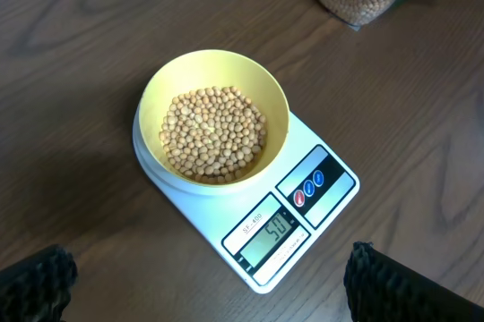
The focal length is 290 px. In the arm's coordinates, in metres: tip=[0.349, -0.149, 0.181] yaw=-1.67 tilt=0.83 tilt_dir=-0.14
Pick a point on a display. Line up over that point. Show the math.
Display: pixel (277, 228)
Spot straight below the gripper: (202, 271)
Gap right in the image ≈ 0.070 m
Gap up in the image ≈ 0.038 m
Image right, in the arm's axes = (cos(yaw), sin(yaw)) = (cos(-1.67), sin(-1.67)) = (-0.099, -0.995)
Image up, in the arm's axes = (-sin(yaw), cos(yaw)) = (0.995, -0.099)
Move = gap right × image right + gap up × image up = 0.070 × (-0.099, -0.995) + 0.038 × (0.995, -0.099) = (0.031, -0.073) m
Goal = tip + move = (0.349, -0.149) + (0.031, -0.073) = (0.380, -0.222) m
Length of the move = √(0.031² + (-0.073)²) = 0.079 m
Lined up already (within 0.02 m)? 0.079 ≥ 0.02, so no
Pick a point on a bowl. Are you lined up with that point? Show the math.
Bowl: pixel (205, 68)
Spot straight below the gripper: (202, 271)
Gap right in the image ≈ -0.001 m
Gap up in the image ≈ 0.175 m
Image right, in the arm's axes = (cos(yaw), sin(yaw)) = (cos(-1.67), sin(-1.67)) = (-0.099, -0.995)
Image up, in the arm's axes = (-sin(yaw), cos(yaw)) = (0.995, -0.099)
Move = gap right × image right + gap up × image up = -0.001 × (-0.099, -0.995) + 0.175 × (0.995, -0.099) = (0.174, -0.016) m
Goal = tip + move = (0.349, -0.149) + (0.174, -0.016) = (0.523, -0.165) m
Length of the move = √(0.174² + (-0.016)²) = 0.175 m
Lined up (within 0.02 m)? 0.175 ≥ 0.02, so no
